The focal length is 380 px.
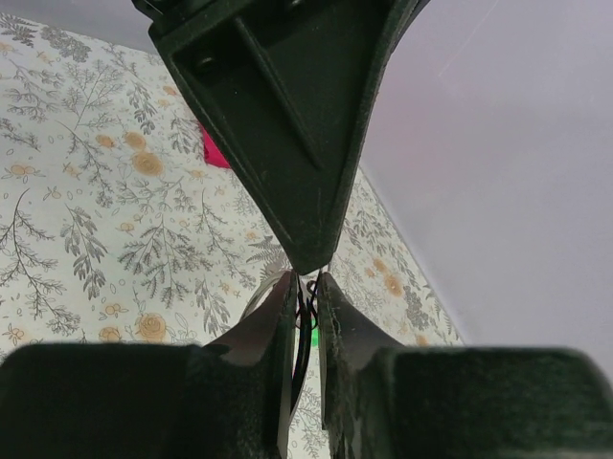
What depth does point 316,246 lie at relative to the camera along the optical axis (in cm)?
12.6

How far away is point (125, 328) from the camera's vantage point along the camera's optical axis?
355 millimetres

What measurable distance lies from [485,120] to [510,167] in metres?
0.098

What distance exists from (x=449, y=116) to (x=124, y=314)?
63.5 centimetres

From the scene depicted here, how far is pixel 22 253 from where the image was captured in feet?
1.109

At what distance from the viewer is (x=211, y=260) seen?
1.499 feet

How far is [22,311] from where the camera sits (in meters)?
0.314

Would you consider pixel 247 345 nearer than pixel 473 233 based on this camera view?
Yes

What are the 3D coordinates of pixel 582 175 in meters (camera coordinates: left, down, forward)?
(-0.414, -0.089, 0.562)

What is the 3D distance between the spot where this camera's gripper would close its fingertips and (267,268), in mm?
360

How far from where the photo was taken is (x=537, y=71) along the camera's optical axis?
0.593m

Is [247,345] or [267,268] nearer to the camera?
[247,345]

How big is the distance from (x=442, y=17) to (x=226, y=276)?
2.056 ft

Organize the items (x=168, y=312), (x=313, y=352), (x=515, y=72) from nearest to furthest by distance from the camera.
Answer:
(x=168, y=312), (x=313, y=352), (x=515, y=72)

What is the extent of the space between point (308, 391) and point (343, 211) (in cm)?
36.7

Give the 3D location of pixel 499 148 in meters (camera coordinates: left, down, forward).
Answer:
(-0.328, -0.147, 0.644)

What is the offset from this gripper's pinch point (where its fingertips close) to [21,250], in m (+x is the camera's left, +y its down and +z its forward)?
(0.264, -0.004, 0.191)

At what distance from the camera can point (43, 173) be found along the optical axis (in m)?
0.393

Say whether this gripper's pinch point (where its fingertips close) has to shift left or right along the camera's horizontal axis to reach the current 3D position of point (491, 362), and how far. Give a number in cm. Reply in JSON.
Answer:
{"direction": "right", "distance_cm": 1.7}

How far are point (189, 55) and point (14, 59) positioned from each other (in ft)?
1.648

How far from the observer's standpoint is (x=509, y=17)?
2.025 feet

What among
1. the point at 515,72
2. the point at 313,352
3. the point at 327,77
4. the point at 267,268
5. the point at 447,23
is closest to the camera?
the point at 327,77

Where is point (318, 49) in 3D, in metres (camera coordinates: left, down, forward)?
(-0.002, -0.054, 0.108)

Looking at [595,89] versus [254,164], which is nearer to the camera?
[254,164]

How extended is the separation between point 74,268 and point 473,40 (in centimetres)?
71.0

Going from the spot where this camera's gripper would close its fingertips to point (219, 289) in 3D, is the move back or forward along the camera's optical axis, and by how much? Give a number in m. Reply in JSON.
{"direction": "forward", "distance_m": 0.292}

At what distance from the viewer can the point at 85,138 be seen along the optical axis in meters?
0.448
